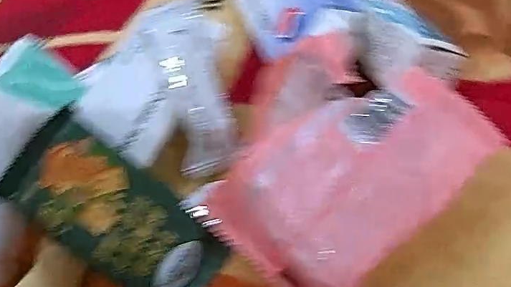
> Suppose the frame gets spun around a half turn. Would the pink plastic wrapper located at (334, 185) then be to the right or left of the biscuit packet located at (99, 205)?
Left
> Suppose the camera were aimed squarely at the biscuit packet located at (99, 205). Which way, right or left, should it pan to center the pink plastic wrapper?
Right
